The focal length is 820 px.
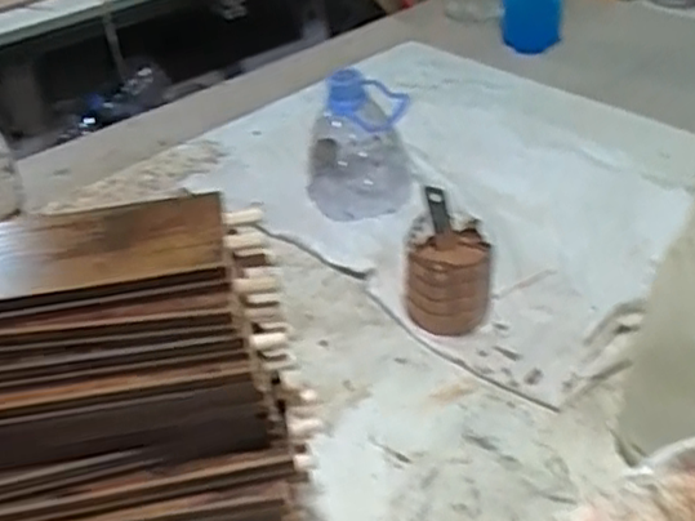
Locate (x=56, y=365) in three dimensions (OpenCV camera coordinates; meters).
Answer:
(-0.131, 0.047, 0.372)

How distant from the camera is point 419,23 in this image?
1146 millimetres

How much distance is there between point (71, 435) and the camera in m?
0.389

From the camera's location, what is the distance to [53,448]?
1.295 feet

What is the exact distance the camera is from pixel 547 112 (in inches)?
33.42

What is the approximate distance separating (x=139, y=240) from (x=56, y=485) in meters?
0.129

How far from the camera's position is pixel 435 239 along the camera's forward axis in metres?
0.639

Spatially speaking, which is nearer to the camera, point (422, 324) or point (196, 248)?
point (196, 248)

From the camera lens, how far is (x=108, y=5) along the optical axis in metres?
1.578

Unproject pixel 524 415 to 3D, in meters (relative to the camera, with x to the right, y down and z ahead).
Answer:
(0.121, 0.106, 0.562)

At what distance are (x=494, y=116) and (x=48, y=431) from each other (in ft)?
2.053

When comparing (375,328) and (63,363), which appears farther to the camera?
(375,328)

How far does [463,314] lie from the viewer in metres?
0.615

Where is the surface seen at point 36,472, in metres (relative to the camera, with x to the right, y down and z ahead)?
(-0.151, 0.103, 0.402)

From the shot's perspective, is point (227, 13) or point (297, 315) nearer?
point (297, 315)

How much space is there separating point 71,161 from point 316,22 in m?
1.128

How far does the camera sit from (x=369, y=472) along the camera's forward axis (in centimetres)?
53.7

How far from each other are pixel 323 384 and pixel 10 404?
0.894 ft

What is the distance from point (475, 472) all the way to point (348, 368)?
5.37 inches

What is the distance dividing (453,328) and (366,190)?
0.188 meters

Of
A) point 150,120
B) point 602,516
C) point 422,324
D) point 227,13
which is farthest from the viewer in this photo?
point 227,13

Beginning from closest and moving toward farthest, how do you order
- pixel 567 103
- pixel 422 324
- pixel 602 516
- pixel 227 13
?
pixel 602 516, pixel 422 324, pixel 567 103, pixel 227 13

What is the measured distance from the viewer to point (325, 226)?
0.773 metres
